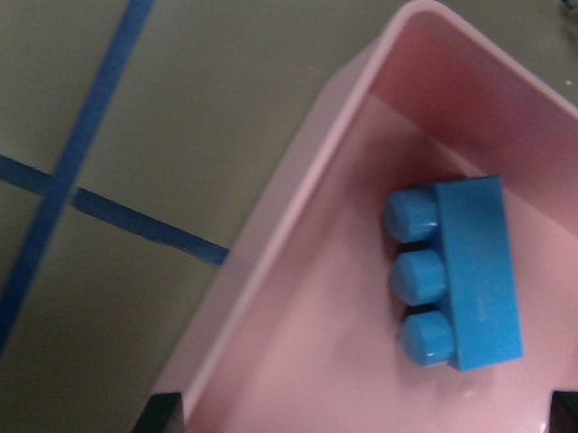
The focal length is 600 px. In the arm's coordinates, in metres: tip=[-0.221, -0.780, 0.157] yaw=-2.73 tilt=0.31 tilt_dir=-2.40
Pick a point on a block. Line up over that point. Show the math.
Block: pixel (453, 274)
Going straight down, the gripper lands at: (261, 293)
Error right in the image ≈ 0.094 m
Error up in the image ≈ 0.008 m
Image right, in the arm's axes = (cos(yaw), sin(yaw)) = (cos(-2.73), sin(-2.73)) = (-0.916, -0.400)
Image up, in the arm's axes = (-sin(yaw), cos(yaw)) = (0.400, -0.916)
Move = error right · image right + error up · image up = 0.094 · (-0.916, -0.400) + 0.008 · (0.400, -0.916) = (-0.083, -0.045) m
Goal = tip + move = (-0.221, -0.780) + (-0.083, -0.045) = (-0.304, -0.825) m
Length of the move = √((-0.083)² + (-0.045)²) = 0.094 m
Lined up already (within 0.02 m)? 0.094 ≥ 0.02, so no
